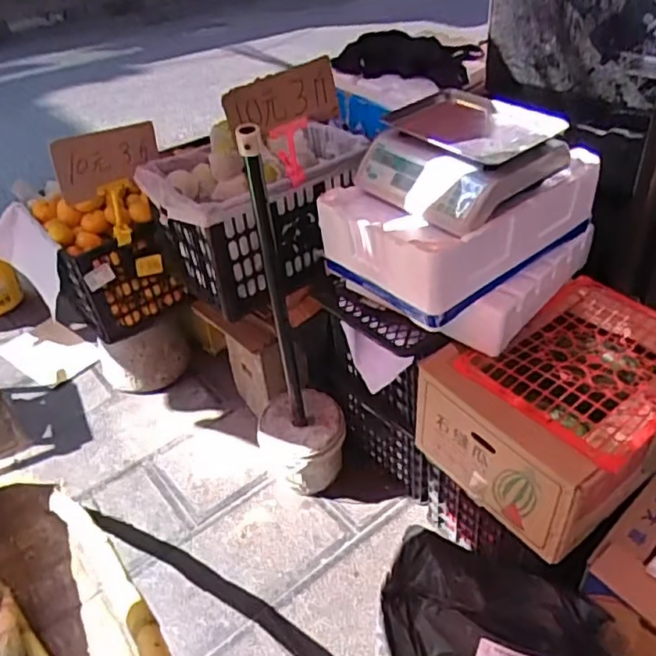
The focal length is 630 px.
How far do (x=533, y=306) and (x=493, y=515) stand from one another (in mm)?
435

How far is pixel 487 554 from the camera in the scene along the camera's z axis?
1.417 meters

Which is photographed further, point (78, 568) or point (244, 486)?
point (244, 486)

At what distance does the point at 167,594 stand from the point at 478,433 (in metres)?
0.846

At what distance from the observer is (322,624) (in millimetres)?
1392

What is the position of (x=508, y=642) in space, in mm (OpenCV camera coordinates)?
(350, 608, 1210)

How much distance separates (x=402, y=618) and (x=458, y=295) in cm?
69.2

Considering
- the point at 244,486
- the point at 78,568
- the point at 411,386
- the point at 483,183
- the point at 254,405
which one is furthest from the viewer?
the point at 254,405

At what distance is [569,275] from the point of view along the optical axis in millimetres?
1455

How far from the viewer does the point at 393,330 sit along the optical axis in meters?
1.313

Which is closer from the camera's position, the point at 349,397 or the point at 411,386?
the point at 411,386

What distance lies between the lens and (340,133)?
61.35 inches

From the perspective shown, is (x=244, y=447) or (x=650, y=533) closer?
(x=650, y=533)

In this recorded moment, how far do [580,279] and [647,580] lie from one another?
2.129 feet

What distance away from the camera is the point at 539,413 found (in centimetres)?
114.2

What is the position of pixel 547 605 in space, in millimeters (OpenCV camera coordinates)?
(437, 552, 1244)

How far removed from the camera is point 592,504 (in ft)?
3.572

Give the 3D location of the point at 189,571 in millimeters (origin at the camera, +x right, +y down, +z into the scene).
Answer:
(-334, 586, 1508)

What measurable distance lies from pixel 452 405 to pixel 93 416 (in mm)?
1240

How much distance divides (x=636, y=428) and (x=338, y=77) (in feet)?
3.591

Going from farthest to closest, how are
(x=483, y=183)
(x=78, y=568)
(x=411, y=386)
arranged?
(x=78, y=568), (x=411, y=386), (x=483, y=183)

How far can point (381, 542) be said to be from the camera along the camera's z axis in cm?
153.8

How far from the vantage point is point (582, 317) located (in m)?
1.363
